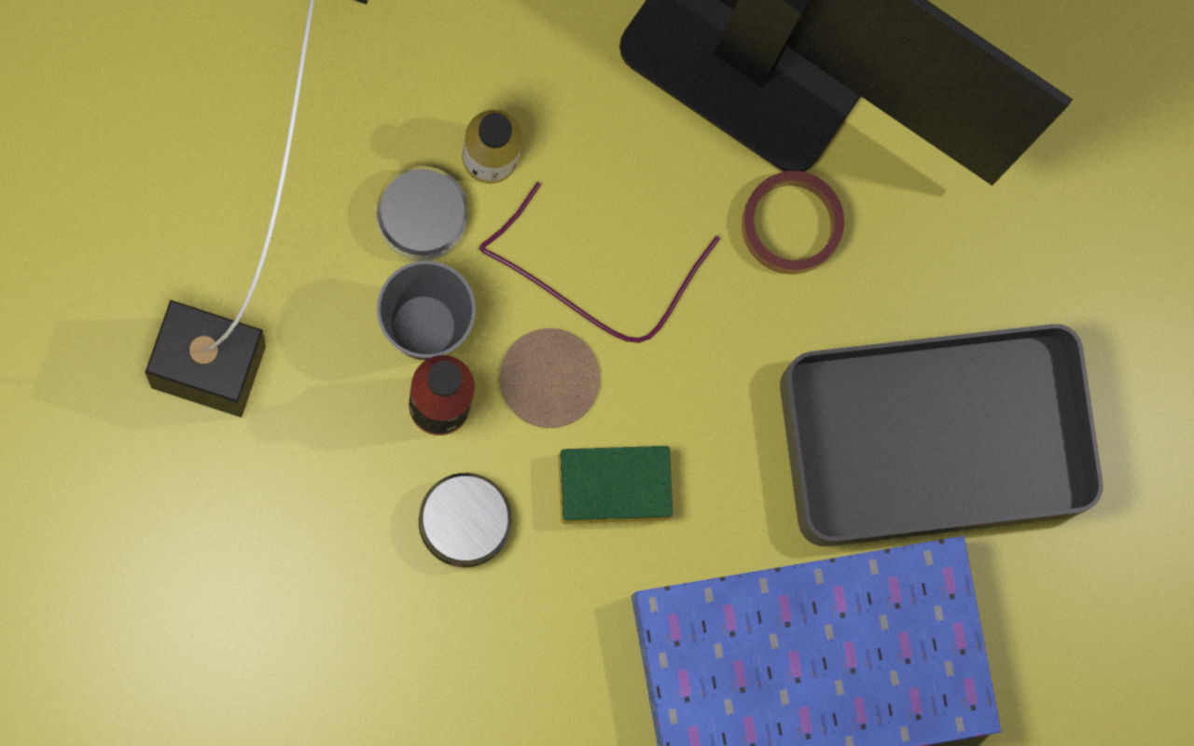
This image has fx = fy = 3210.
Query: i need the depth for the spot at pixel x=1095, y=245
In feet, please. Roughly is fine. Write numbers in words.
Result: Ten feet
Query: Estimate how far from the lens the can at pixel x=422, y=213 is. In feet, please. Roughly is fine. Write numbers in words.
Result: Ten feet
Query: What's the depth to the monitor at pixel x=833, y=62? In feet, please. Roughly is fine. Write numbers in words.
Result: Ten feet
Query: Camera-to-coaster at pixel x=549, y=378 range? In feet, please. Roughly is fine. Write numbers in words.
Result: Ten feet
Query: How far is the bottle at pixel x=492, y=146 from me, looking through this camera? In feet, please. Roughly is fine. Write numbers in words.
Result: Ten feet
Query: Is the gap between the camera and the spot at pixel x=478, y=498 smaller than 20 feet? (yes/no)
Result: Yes
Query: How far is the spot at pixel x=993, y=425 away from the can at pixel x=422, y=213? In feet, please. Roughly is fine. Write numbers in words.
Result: Two feet
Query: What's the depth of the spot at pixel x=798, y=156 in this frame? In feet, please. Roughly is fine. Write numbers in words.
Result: Ten feet
